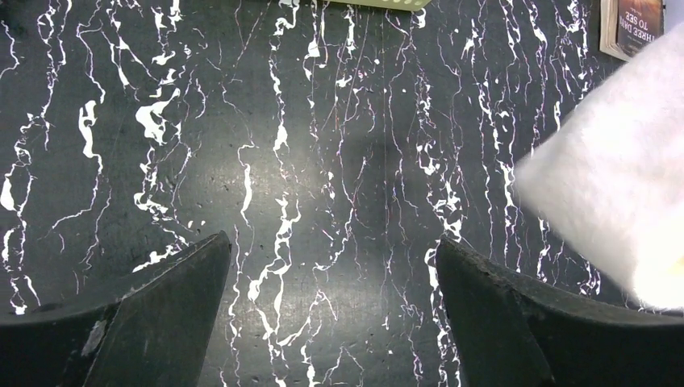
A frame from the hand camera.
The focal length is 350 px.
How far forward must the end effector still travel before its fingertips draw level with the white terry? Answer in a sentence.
That'd be 4.8 centimetres.
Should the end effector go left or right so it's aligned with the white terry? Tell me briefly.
Looks like right.
